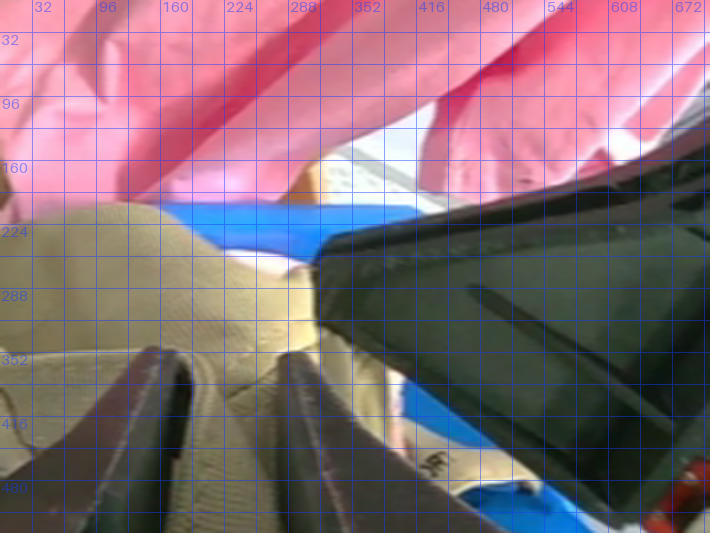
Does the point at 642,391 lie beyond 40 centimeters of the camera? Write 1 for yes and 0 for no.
0
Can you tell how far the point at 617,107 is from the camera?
42.0 centimeters, roughly.
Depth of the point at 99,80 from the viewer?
Approximately 49.7 centimeters.
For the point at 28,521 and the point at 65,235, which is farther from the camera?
My answer is the point at 65,235.
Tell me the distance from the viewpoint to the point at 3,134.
The camera is 48.7 centimeters from the point at 3,134.
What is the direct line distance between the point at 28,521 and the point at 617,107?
roughly 37.7 centimeters
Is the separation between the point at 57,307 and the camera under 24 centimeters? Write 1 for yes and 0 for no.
1
